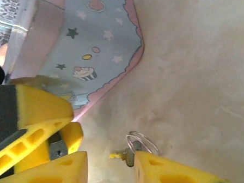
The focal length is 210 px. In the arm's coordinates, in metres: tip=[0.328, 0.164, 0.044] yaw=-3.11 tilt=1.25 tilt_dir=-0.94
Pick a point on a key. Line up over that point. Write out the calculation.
Key: pixel (126, 155)
Where the gripper would land: (168, 162)
Offset right in the picture ≈ -0.034 m
Offset up in the picture ≈ 0.006 m
Picture right, in the arm's axes = (cos(yaw), sin(yaw)) = (cos(-3.11), sin(-3.11)) = (-1.000, -0.032)
Picture up, in the arm's axes = (-sin(yaw), cos(yaw)) = (0.032, -1.000)
Move = offset right × picture right + offset up × picture up = -0.034 × (-1.000, -0.032) + 0.006 × (0.032, -1.000) = (0.034, -0.005) m
Target = tip + move = (0.328, 0.164) + (0.034, -0.005) = (0.362, 0.159) m
Length of the move = √(0.034² + (-0.005)²) = 0.034 m
Lined up before the move (within 0.02 m)? 0.034 ≥ 0.02, so no
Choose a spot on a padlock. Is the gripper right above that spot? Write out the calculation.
Padlock: pixel (56, 151)
Where the gripper would land: (168, 162)
Offset right in the picture ≈ -0.074 m
Offset up in the picture ≈ 0.011 m
Picture right, in the arm's axes = (cos(yaw), sin(yaw)) = (cos(-3.11), sin(-3.11)) = (-1.000, -0.032)
Picture up, in the arm's axes = (-sin(yaw), cos(yaw)) = (0.032, -1.000)
Move = offset right × picture right + offset up × picture up = -0.074 × (-1.000, -0.032) + 0.011 × (0.032, -1.000) = (0.074, -0.009) m
Target = tip + move = (0.328, 0.164) + (0.074, -0.009) = (0.402, 0.155) m
Length of the move = √(0.074² + (-0.009)²) = 0.075 m
Lined up (within 0.02 m)? 0.075 ≥ 0.02, so no
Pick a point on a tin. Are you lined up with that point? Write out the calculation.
Tin: pixel (94, 30)
Where the gripper would land: (168, 162)
Offset right in the picture ≈ -0.007 m
Offset up in the picture ≈ 0.072 m
Picture right, in the arm's axes = (cos(yaw), sin(yaw)) = (cos(-3.11), sin(-3.11)) = (-1.000, -0.032)
Picture up, in the arm's axes = (-sin(yaw), cos(yaw)) = (0.032, -1.000)
Move = offset right × picture right + offset up × picture up = -0.007 × (-1.000, -0.032) + 0.072 × (0.032, -1.000) = (0.009, -0.072) m
Target = tip + move = (0.328, 0.164) + (0.009, -0.072) = (0.337, 0.092) m
Length of the move = √(0.009² + (-0.072)²) = 0.073 m
Lined up (within 0.02 m)? 0.073 ≥ 0.02, so no
